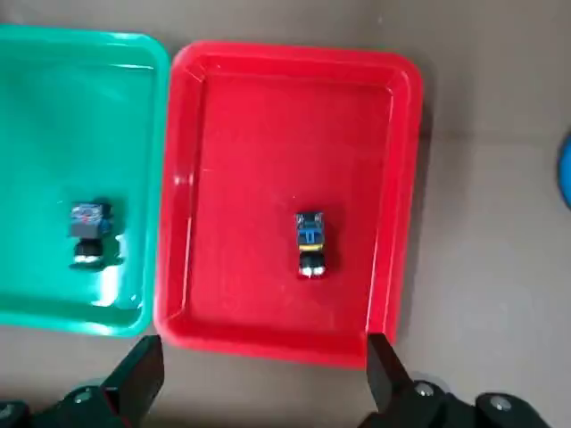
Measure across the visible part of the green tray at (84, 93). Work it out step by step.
Physical size ≈ 33.0 cm
Edges: (65, 329), (85, 30)
Size in pixels = √((85 − 65)² + (329 − 30)²) = 300 px
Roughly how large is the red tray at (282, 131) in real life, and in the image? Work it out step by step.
Physical size ≈ 32.8 cm
Edges: (274, 356), (299, 47)
Size in pixels = √((299 − 274)² + (356 − 47)²) = 310 px
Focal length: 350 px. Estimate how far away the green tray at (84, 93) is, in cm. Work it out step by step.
Depth = focal length × physical size / size in pixels = 350 × 33.0 / 300 = 38.5 cm
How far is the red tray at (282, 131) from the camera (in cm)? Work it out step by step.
Depth = focal length × physical size / size in pixels = 350 × 32.8 / 310 = 37.0 cm
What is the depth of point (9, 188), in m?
0.412
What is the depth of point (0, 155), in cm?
41.0
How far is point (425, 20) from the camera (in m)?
0.376
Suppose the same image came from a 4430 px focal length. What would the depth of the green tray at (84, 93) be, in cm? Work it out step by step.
Depth = focal length × physical size / size in pixels = 4430 × 33.0 / 300 = 487.3 cm
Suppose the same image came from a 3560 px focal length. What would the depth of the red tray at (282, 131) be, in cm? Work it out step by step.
Depth = focal length × physical size / size in pixels = 3560 × 32.8 / 310 = 376.7 cm
